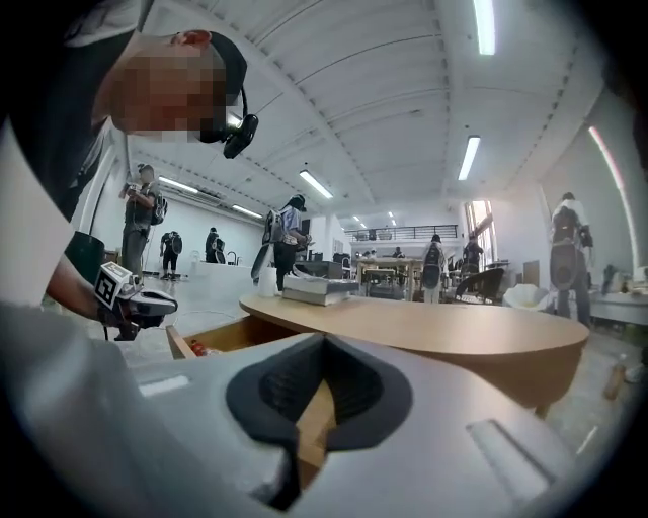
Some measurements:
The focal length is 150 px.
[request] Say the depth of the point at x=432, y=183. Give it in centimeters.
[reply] 321.2
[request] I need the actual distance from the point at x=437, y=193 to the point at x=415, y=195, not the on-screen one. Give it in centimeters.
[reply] 60.6
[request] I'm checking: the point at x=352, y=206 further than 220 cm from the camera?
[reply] yes
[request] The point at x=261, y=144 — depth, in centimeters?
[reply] 232.3
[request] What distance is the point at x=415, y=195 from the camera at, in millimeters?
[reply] 3669
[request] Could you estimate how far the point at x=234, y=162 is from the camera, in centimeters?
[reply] 265.4
